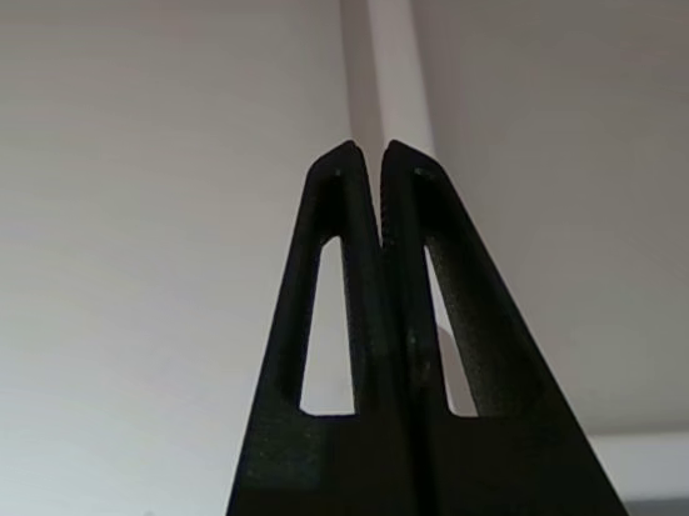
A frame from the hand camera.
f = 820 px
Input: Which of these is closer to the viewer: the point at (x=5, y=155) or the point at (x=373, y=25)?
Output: The point at (x=373, y=25)
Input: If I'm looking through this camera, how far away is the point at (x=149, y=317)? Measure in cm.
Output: 29.8 cm
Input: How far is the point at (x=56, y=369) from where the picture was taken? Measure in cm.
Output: 28.6 cm
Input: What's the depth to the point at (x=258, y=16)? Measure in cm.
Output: 38.9 cm
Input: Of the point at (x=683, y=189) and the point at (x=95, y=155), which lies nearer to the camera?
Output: The point at (x=95, y=155)
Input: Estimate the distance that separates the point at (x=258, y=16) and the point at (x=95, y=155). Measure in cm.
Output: 10.9 cm
